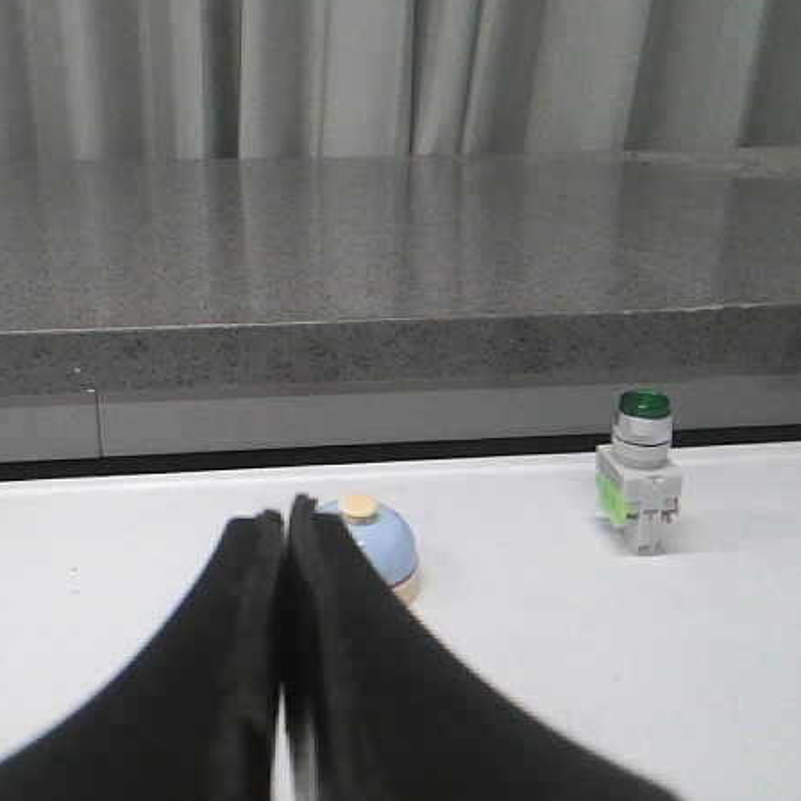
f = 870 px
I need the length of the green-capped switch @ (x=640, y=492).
3.4 inches
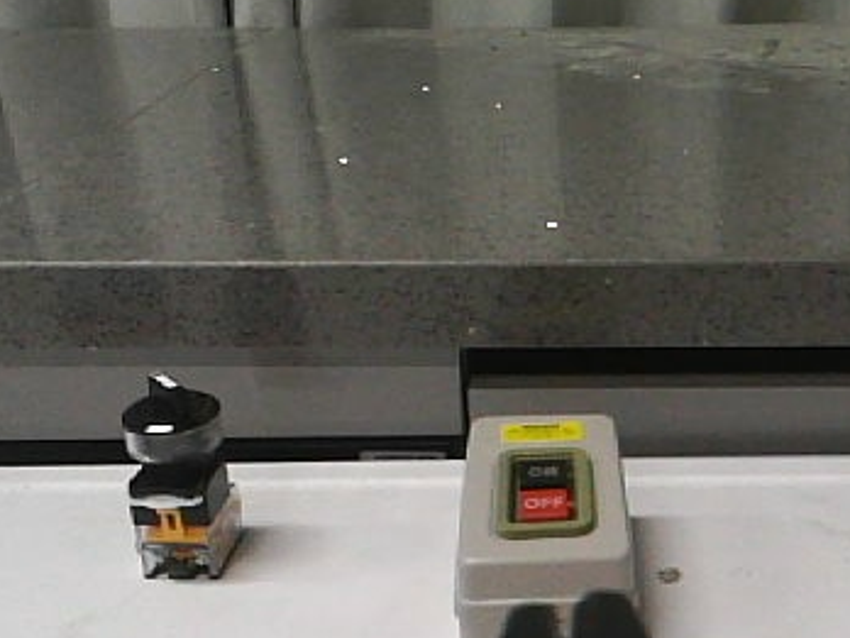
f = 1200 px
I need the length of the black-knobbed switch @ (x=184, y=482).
2.9 inches
